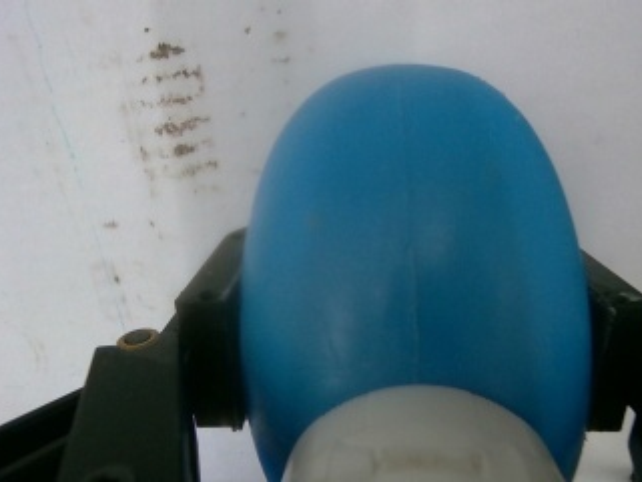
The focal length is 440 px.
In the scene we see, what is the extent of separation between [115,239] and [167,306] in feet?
0.150

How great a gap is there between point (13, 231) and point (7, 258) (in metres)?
0.017

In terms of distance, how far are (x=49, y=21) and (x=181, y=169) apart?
88 millimetres

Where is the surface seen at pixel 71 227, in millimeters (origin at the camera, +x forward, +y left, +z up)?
(244, 135, 7)

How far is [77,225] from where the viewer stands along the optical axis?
24.3 cm

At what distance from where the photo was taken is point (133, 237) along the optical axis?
0.790 ft

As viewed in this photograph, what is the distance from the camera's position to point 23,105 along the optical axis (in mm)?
224

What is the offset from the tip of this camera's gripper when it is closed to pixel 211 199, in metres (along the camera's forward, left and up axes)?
(0.115, 0.073, 0.029)

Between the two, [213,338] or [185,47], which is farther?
[185,47]

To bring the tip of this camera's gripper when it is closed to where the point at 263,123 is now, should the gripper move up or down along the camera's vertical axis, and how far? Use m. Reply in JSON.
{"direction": "up", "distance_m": 0.064}

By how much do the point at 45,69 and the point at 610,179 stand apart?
27.6 cm

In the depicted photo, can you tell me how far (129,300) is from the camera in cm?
25.4

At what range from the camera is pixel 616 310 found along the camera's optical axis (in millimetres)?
70

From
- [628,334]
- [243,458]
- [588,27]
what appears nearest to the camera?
[628,334]

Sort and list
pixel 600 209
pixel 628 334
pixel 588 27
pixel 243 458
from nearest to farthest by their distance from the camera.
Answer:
pixel 628 334 → pixel 588 27 → pixel 600 209 → pixel 243 458

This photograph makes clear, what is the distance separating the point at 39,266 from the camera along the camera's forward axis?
0.835ft

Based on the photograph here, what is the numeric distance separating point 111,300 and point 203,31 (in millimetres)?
155

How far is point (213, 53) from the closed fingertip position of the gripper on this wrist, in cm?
14.7

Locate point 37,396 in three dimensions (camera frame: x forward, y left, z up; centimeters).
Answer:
(28.8, 18.0, -9.9)

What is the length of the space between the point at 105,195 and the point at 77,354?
0.346 feet

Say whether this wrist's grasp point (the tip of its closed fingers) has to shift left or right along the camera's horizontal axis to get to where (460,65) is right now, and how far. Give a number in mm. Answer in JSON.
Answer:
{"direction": "right", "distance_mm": 45}

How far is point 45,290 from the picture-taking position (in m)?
0.260

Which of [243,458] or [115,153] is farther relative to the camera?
[243,458]

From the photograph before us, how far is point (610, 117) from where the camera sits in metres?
0.189

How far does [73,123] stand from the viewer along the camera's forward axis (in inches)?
8.82

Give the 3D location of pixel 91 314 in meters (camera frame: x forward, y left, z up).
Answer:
(0.261, 0.133, -0.043)

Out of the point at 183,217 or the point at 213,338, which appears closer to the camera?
the point at 213,338
